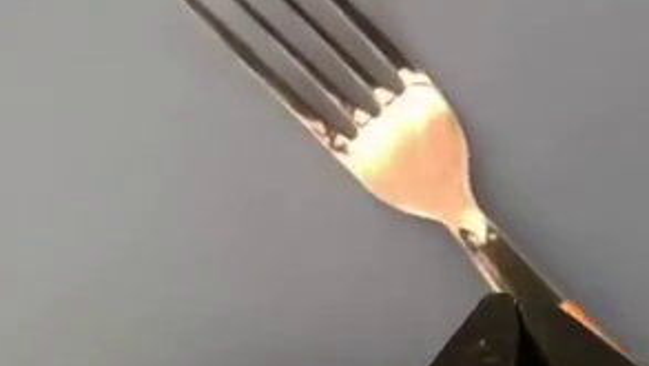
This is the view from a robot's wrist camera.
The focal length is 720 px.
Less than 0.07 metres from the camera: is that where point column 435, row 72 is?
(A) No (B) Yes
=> (A)
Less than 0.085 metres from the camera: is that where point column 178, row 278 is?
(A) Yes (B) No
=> (B)
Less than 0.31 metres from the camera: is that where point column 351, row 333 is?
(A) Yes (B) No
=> (A)
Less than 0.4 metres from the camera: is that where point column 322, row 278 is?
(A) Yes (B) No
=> (A)
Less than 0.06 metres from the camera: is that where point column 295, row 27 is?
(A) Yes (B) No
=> (B)
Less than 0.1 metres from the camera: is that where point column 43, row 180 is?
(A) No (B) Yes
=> (A)
